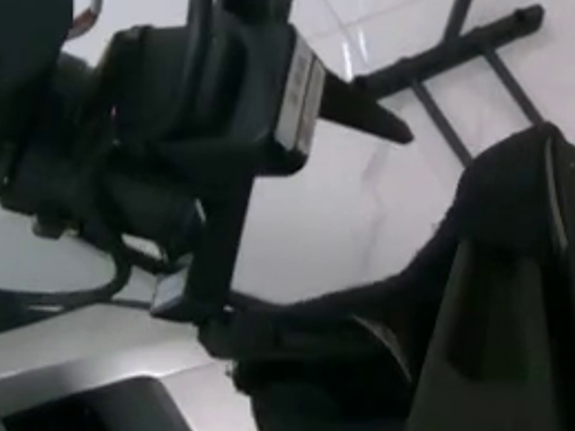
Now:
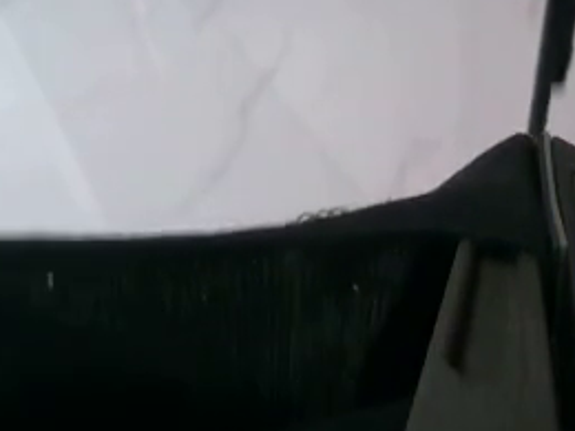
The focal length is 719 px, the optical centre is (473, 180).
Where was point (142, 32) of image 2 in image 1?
out of view
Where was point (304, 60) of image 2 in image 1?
out of view
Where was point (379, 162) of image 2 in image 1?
out of view
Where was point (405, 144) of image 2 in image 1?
out of view
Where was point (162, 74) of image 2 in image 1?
out of view
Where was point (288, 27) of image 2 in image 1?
out of view
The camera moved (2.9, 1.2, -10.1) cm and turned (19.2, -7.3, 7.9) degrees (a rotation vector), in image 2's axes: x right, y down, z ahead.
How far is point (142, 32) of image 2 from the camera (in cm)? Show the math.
Match in image 1: out of view, so can't triangulate
Estimated depth ≈ 168.0 cm
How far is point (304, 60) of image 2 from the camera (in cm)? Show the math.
Match in image 1: out of view, so can't triangulate
Estimated depth ≈ 164.4 cm
